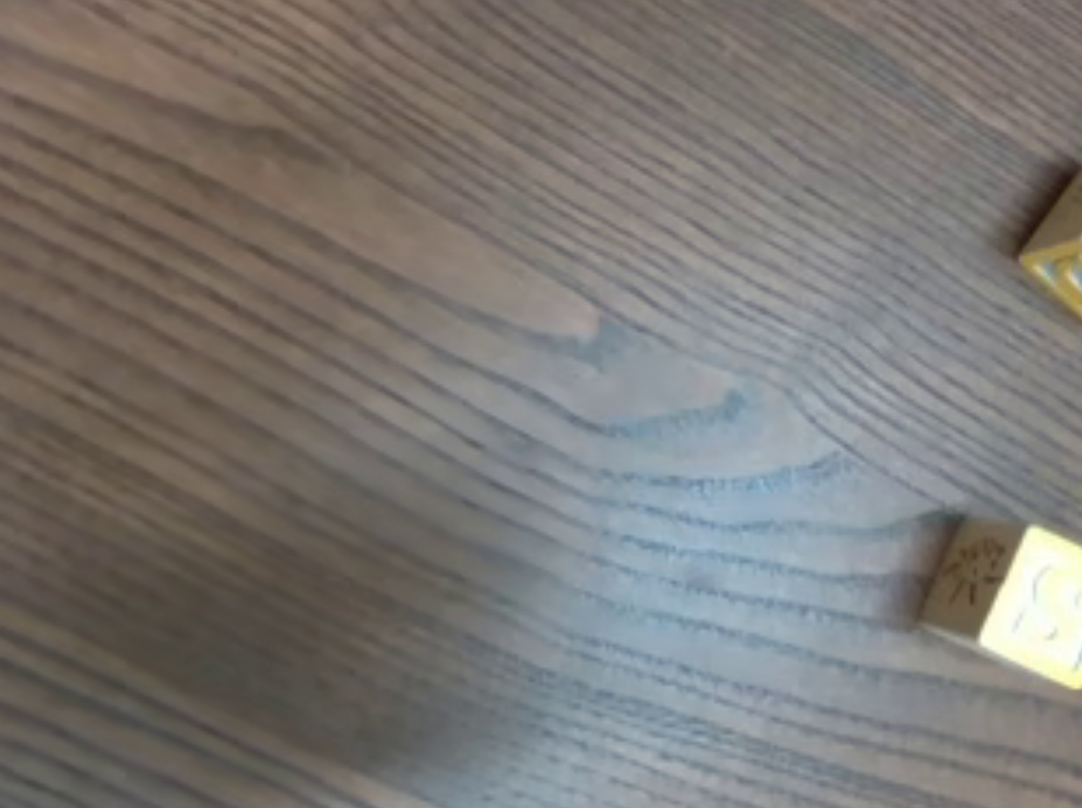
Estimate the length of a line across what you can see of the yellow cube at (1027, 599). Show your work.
True span ≈ 3.1 cm
Edges: (1002, 660), (1053, 537)
Span in pixels = √((1053 - 1002)² + (660 - 537)²) = 133 px
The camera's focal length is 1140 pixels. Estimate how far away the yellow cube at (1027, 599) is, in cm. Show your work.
Distance = focal length · true span / span in pixels = 1140 · 3.1 / 133 = 26.6 cm
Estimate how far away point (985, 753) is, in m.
0.297
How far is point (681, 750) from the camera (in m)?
0.281
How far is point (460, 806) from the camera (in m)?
0.272
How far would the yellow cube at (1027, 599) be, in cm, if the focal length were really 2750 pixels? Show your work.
Distance = focal length · true span / span in pixels = 2750 · 3.1 / 133 = 64.1 cm
